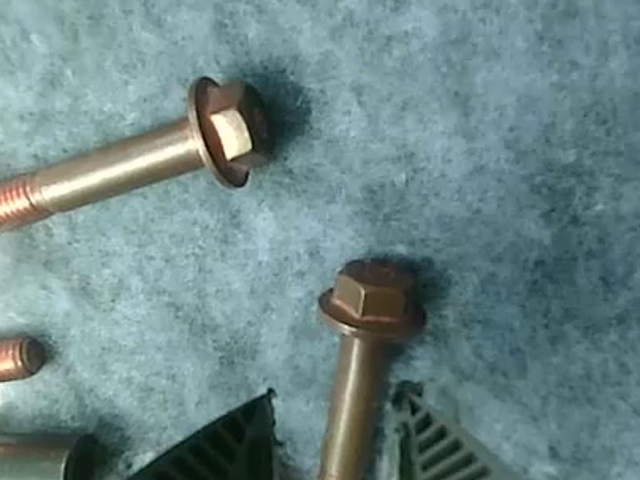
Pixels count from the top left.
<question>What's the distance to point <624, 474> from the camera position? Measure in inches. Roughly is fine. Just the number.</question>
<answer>6</answer>
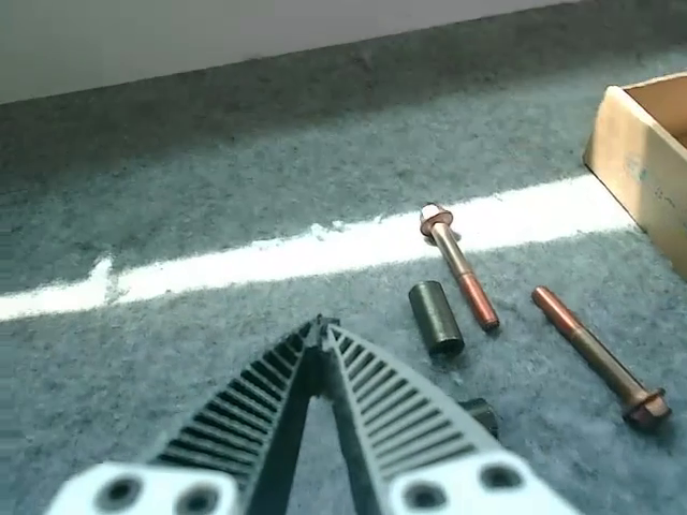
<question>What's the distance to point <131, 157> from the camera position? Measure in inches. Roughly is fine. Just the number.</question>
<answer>13</answer>
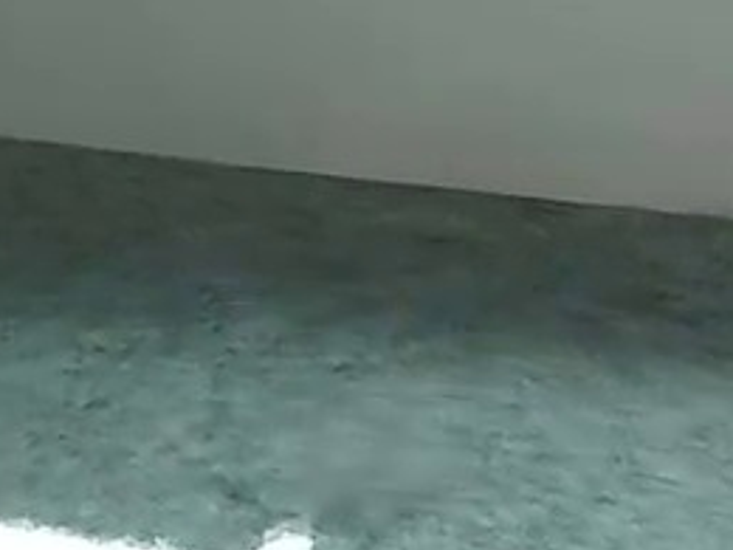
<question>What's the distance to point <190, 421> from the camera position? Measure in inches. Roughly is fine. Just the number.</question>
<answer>13</answer>
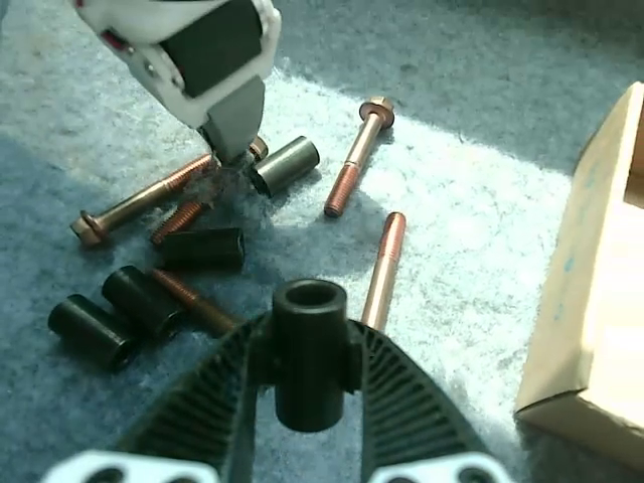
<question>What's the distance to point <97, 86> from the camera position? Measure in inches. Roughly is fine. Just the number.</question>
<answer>10</answer>
